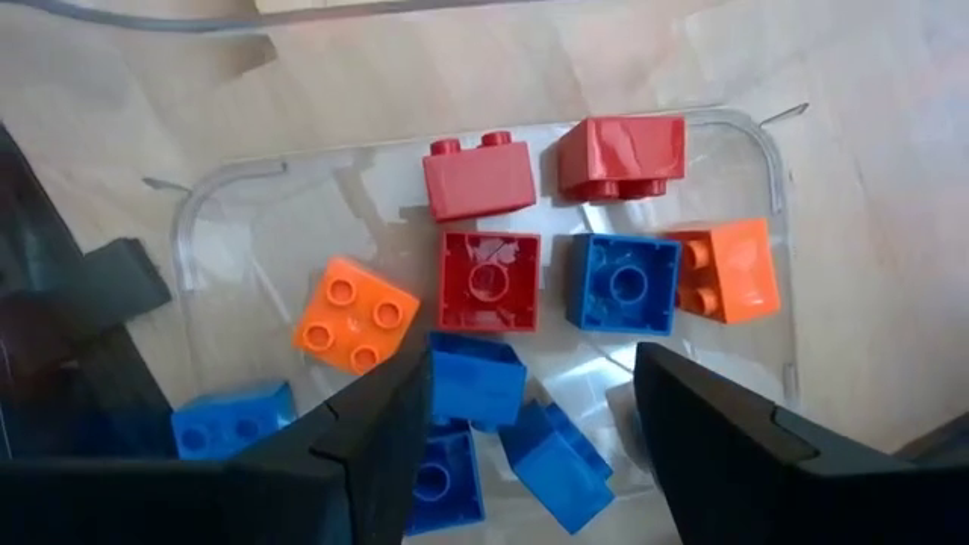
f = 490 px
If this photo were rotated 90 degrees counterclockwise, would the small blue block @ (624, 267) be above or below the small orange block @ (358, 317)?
Above.
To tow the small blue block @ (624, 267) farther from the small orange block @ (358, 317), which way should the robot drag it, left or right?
Right.
